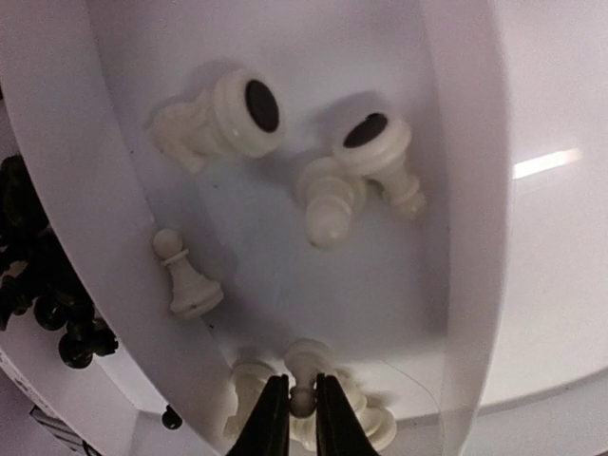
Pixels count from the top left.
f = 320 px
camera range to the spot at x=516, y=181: 0.068 m
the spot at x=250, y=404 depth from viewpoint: 0.102 m
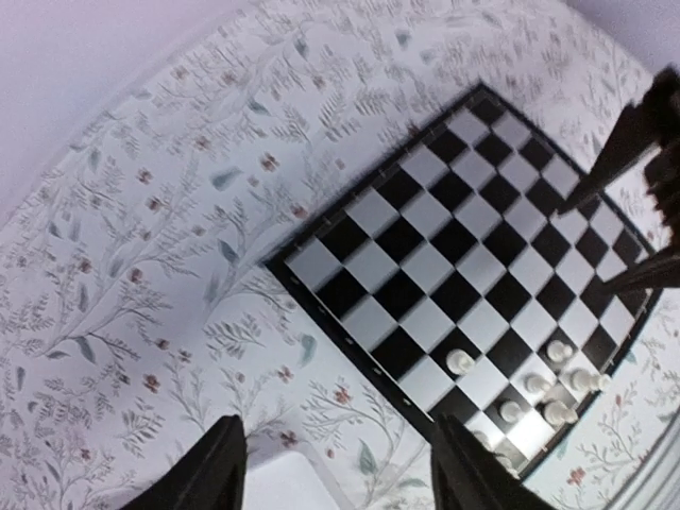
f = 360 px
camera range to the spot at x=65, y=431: 0.279 m
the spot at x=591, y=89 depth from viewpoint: 0.334 m
